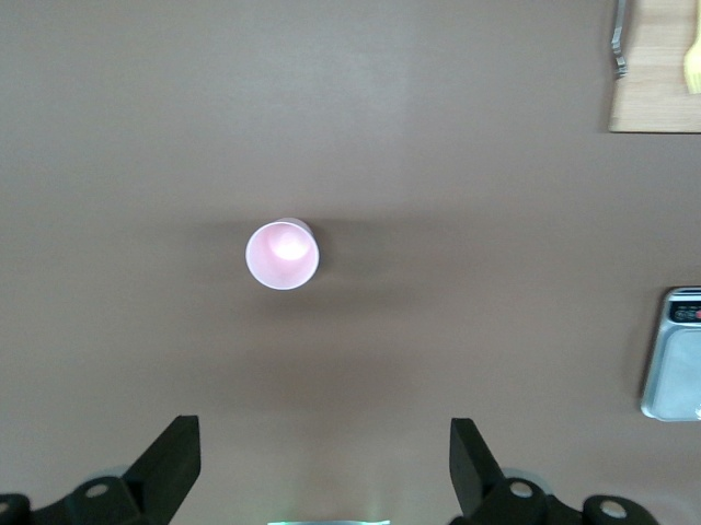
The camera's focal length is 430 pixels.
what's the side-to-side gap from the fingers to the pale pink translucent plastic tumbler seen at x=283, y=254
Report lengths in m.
0.079 left
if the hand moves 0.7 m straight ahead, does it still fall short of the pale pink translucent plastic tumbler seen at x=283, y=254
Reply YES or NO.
NO.
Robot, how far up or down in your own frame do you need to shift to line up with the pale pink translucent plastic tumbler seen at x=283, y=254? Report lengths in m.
0.046 up
